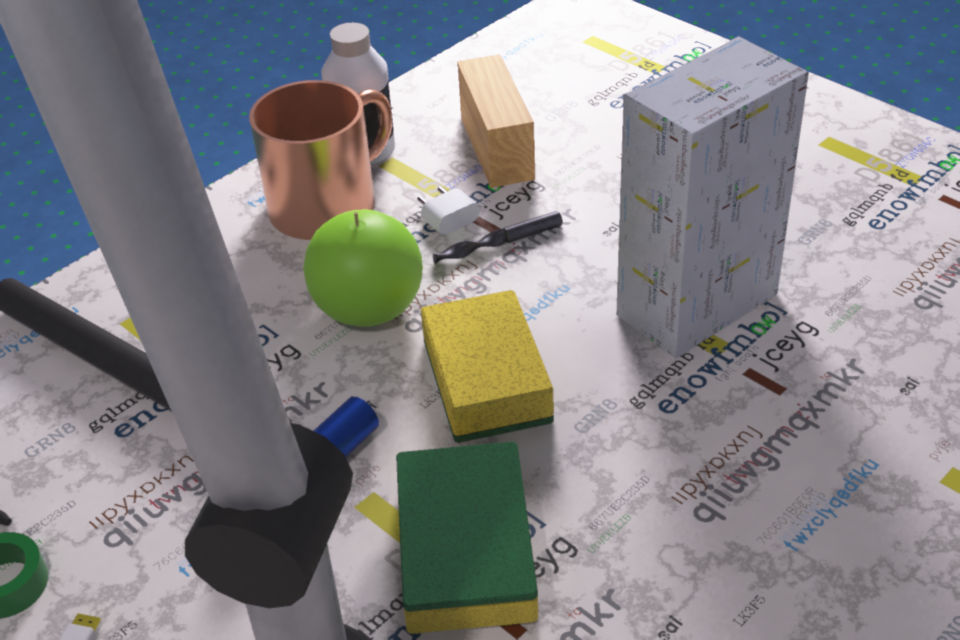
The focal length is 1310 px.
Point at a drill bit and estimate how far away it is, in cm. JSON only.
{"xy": [502, 236], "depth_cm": 97.7}
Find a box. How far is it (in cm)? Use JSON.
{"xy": [706, 192], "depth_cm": 80.2}
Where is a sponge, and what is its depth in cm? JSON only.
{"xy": [487, 366], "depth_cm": 84.1}
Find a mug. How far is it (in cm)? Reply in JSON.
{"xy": [317, 165], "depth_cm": 95.2}
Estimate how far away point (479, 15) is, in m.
3.060
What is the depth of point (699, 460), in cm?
81.6
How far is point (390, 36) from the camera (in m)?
3.007
